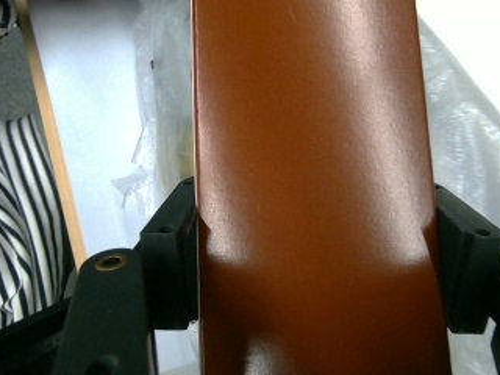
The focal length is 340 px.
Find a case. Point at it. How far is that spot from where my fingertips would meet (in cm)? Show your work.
Where the fingertips would meet: at (304, 207), depth ~ 11.2 cm
Case: at (310, 141), depth ~ 8.3 cm
Forward = object depth - fingertip depth = 8.3 - 11.2 = -2.9 cm
Right of the fingertips ~ -0.1 cm
Down from the fingertips ~ -1.8 cm
Total distance = sqrt(forward**2 + right**2 + down**2) = sqrt((-2.9)**2 + (-0.1)**2 + (-1.8)**2) = 3.4 cm
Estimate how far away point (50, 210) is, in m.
0.29
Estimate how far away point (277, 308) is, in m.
0.08
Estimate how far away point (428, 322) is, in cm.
7.8
